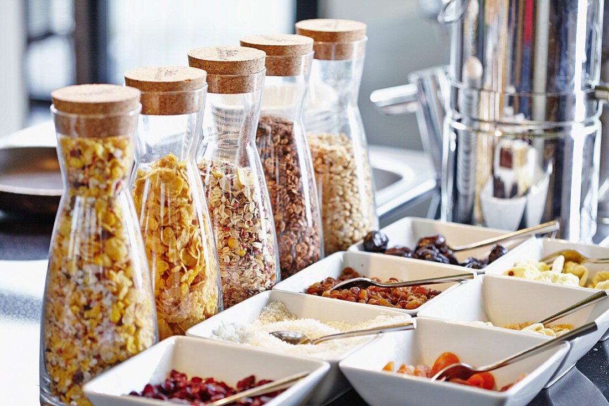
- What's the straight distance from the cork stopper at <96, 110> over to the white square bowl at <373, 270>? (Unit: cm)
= 45.7
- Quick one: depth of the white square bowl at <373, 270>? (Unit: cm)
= 134.7
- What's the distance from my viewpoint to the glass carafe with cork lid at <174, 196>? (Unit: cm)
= 109.7
